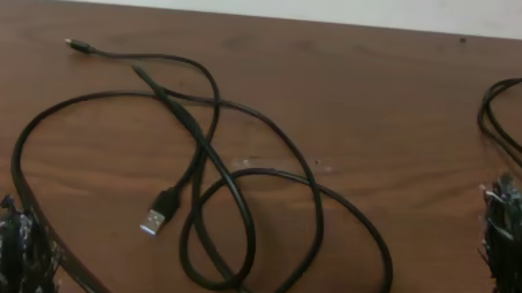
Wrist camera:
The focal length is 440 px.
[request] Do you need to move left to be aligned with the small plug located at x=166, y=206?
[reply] yes
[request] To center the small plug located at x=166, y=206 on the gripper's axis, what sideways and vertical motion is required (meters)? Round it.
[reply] left 0.06 m and down 0.13 m
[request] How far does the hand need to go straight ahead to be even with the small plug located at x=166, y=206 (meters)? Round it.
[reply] about 0.17 m
